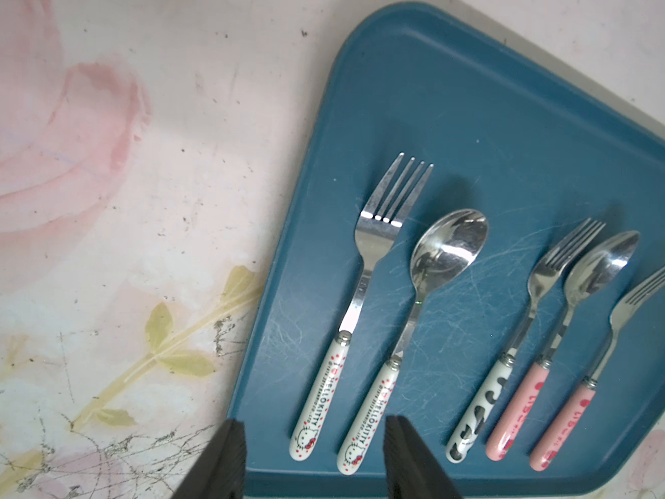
Question: Which is closer to the manipulator's fingertips, the fork seen at 558,432 or the spoon seen at 602,263? Reply in plain English.
Answer: The fingertips lie closer to one of the fork seen at 558,432 and the spoon seen at 602,263: the spoon.

Question: in gripper frame, up/down to the blue tray seen at 538,156? Reply in plain English.
Answer: In the tool frame, the up-or-down offset from the tool line to the blue tray seen at 538,156 is 1.8 inches up.

Question: How far laterally do the gripper fingers have to travel to be aligned with the blue tray seen at 538,156? Reply in plain English.
Answer: The left/right displacement of the blue tray seen at 538,156 relative to the tool tip is 4.8 inches right.

Question: how far ahead of the gripper tips is the blue tray seen at 538,156 along its axis
Reply in plain English.
Answer: Depth-wise, along the approach, the blue tray seen at 538,156 lies in front of the fingers by 4.9 inches.

